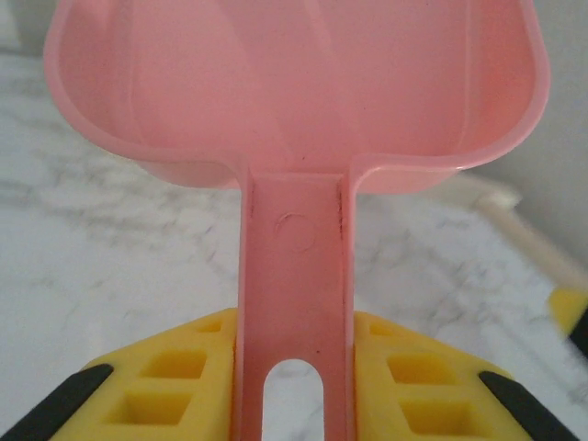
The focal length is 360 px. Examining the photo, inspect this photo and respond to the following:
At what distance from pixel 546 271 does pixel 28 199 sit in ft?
1.533

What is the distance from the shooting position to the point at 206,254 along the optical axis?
0.380 metres

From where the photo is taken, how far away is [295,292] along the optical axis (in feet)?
0.275

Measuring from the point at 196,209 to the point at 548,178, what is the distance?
2.044 ft

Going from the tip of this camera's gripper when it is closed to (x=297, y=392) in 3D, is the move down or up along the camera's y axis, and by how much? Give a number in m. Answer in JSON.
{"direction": "down", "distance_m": 0.126}

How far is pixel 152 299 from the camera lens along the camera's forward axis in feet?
1.087

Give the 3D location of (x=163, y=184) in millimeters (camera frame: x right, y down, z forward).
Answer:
(-150, -41, 419)

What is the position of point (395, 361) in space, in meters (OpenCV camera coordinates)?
(0.020, 0.028, 0.071)

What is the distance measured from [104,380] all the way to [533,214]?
30.81 inches

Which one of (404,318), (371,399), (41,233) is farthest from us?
(404,318)

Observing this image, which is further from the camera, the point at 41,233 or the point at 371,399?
the point at 41,233

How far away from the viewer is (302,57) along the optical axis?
130 millimetres

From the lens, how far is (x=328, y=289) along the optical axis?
0.084 metres

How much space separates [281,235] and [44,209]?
359mm

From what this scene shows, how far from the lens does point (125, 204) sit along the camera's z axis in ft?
1.264

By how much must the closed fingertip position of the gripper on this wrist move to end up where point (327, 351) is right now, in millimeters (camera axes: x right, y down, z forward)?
(7, 0, -14)

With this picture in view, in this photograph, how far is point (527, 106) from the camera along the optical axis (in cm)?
9.4

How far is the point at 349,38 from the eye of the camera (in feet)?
0.431

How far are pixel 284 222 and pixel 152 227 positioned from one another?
32.6cm

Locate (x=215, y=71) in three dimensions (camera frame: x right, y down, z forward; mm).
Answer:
(-27, -52, 127)

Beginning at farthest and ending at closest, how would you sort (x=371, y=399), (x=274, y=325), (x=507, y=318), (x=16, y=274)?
(x=507, y=318) > (x=16, y=274) > (x=274, y=325) > (x=371, y=399)

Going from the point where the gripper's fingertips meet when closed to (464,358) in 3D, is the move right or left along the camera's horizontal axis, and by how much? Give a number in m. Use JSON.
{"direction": "right", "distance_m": 0.033}

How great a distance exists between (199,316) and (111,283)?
86mm

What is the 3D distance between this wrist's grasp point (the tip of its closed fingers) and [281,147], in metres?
0.061

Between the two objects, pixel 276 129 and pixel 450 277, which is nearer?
pixel 276 129

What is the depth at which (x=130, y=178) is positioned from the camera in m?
0.409
